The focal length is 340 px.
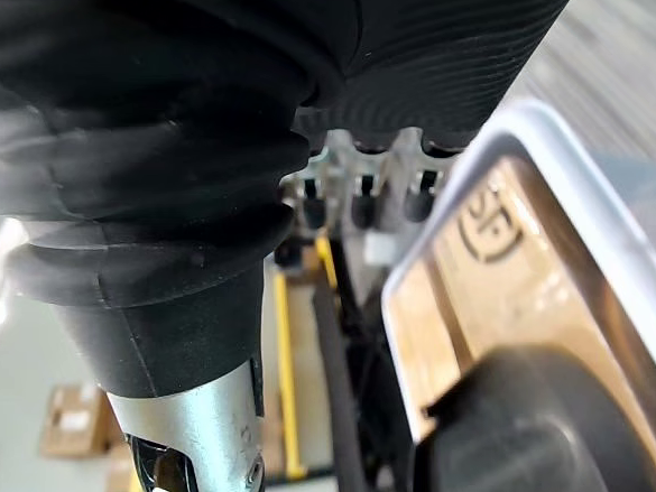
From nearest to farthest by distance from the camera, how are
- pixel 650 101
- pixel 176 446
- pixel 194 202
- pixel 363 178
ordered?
pixel 194 202 → pixel 176 446 → pixel 363 178 → pixel 650 101

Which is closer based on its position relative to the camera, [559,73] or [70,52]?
[70,52]

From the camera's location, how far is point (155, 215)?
2.36 inches

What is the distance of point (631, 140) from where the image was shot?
62.2cm

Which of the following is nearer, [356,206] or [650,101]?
[356,206]

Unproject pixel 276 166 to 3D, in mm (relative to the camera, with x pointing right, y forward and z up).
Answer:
(-10, 68, 16)

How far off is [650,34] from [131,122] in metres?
0.850

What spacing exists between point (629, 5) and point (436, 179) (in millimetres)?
783

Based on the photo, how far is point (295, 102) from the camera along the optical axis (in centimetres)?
6.6

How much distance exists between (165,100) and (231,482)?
4.12 inches

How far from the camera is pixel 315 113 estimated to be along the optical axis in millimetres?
86

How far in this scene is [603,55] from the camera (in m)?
0.662

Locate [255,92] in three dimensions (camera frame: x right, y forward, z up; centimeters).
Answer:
(-1.2, 5.7, 2.5)

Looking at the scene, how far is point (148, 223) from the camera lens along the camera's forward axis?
0.198ft

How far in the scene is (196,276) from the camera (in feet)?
0.208

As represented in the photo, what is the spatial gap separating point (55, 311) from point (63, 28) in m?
0.052

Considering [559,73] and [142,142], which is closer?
[142,142]

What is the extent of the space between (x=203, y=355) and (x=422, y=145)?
9.1 centimetres

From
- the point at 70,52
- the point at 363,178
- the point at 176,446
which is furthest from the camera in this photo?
the point at 363,178

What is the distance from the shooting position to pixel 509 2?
2.52 inches

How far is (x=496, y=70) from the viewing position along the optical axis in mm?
80

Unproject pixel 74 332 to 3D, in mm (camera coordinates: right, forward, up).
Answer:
(-52, 67, -18)
